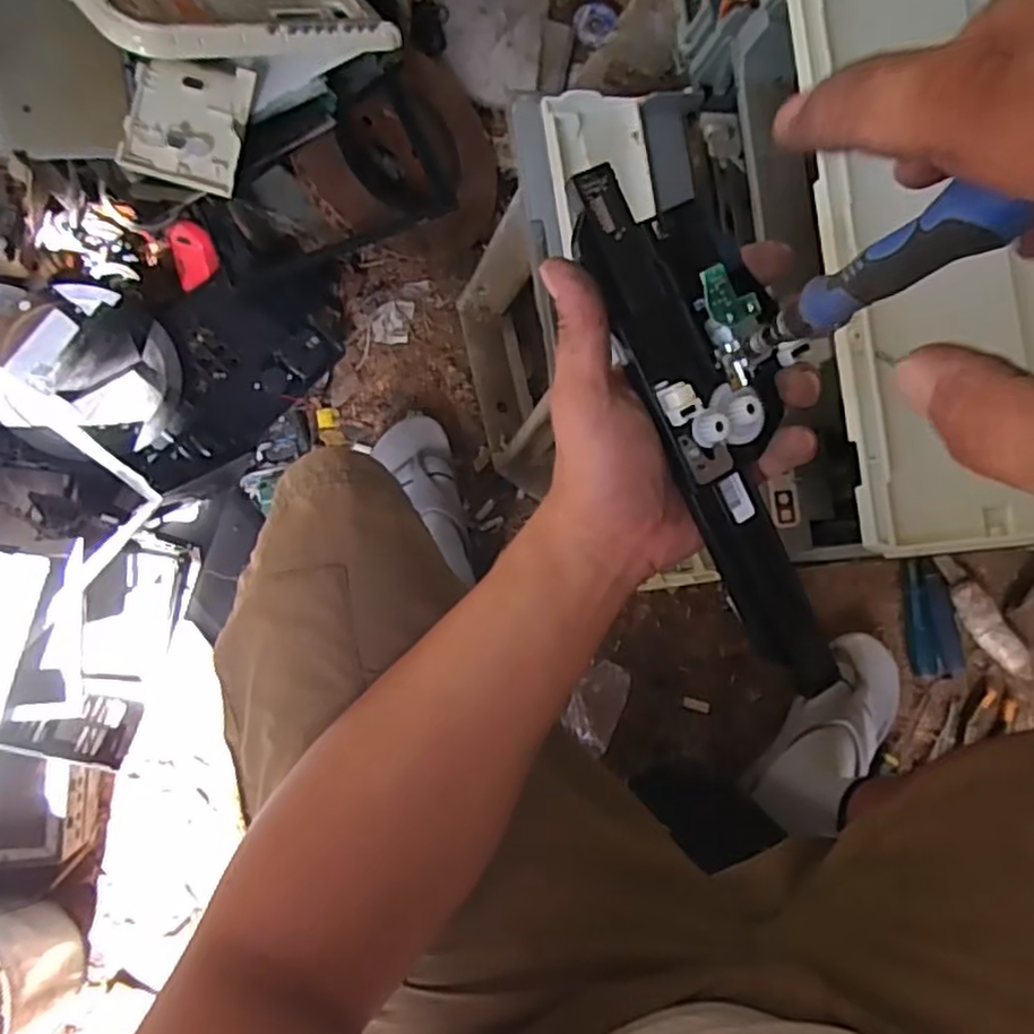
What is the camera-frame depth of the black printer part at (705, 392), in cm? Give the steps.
Opposite edges: (608, 163), (836, 680)
Real size across the view ≈ 22.9 cm
Size in pixels = √((836 − 608)² + (680 − 163)²) = 565 px
Focal length ≈ 730 px
Distance = focal length × real size ÷ size in pixels = 730 × 22.9 ÷ 565 = 29.6 cm
